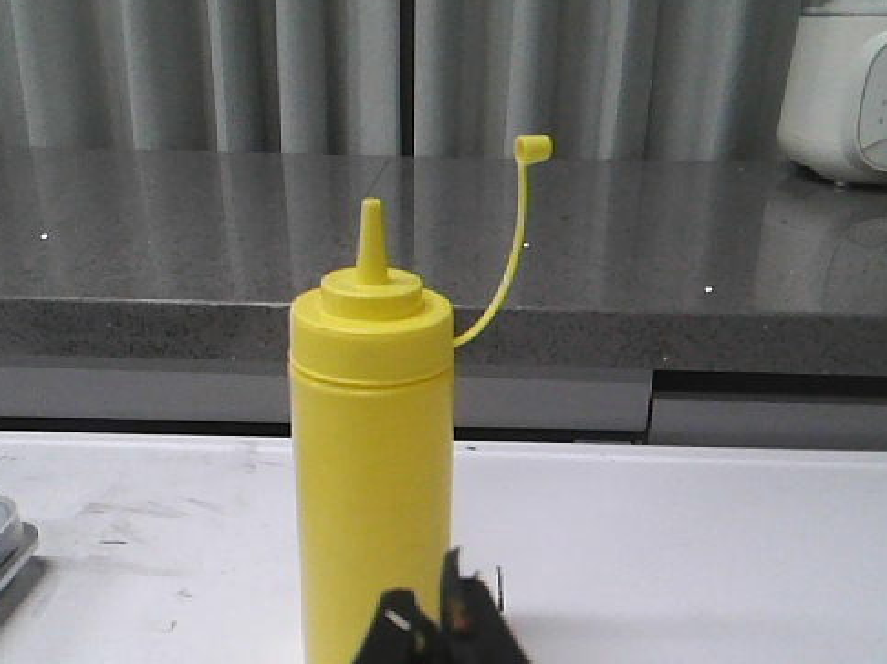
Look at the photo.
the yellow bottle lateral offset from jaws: 21mm to the left
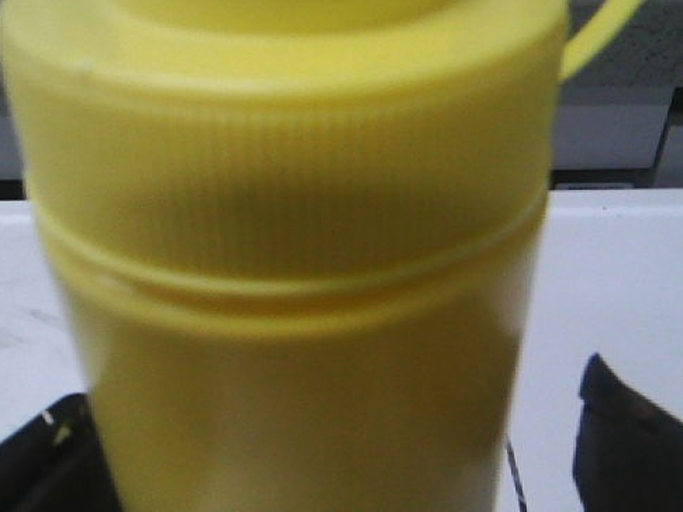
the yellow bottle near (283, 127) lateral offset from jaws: 6mm to the left
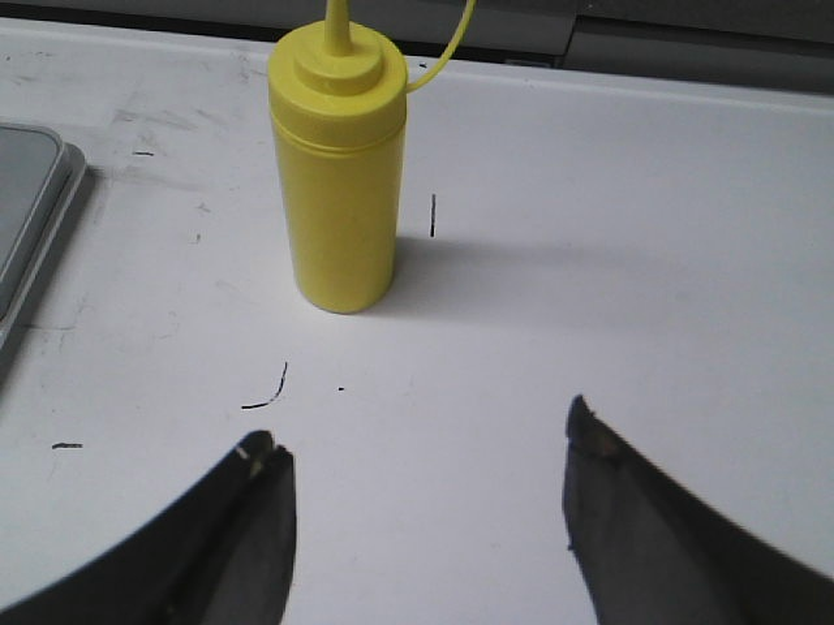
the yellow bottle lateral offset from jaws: 34mm to the left
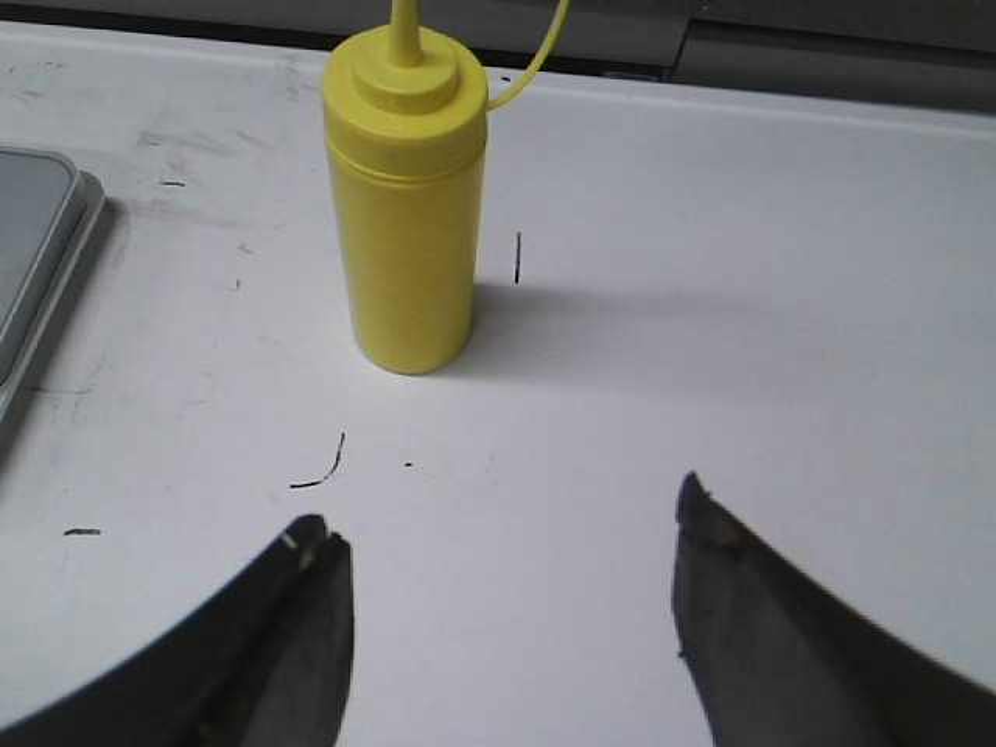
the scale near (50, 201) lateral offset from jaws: 232mm to the left
